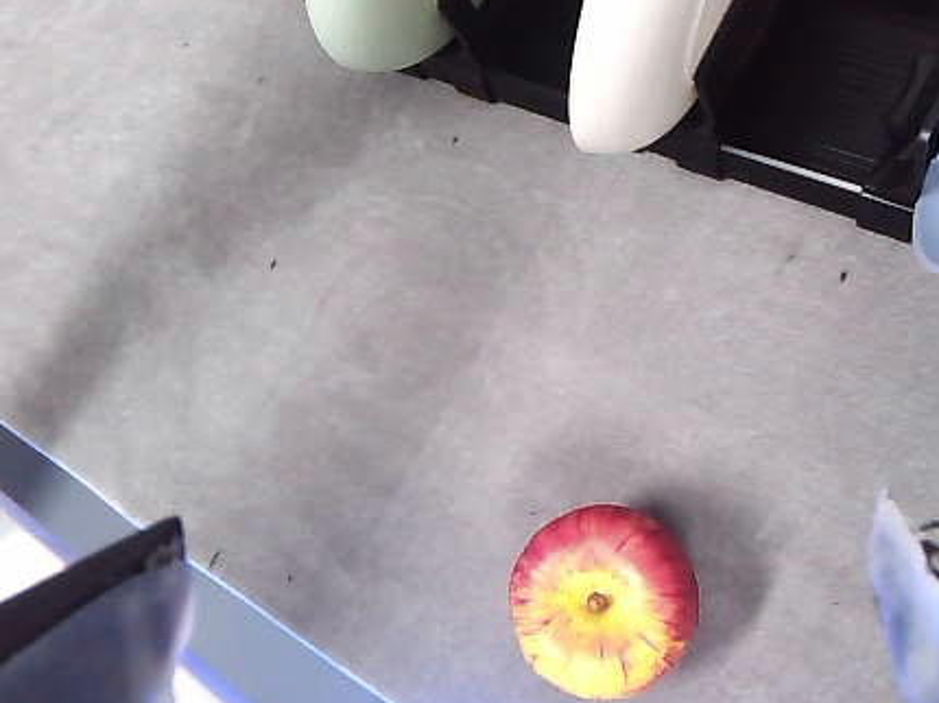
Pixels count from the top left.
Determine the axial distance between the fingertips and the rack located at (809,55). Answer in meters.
roughly 0.360 meters
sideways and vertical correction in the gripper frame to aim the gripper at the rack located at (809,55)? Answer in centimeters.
right: 12.5 centimeters; up: 3.7 centimeters
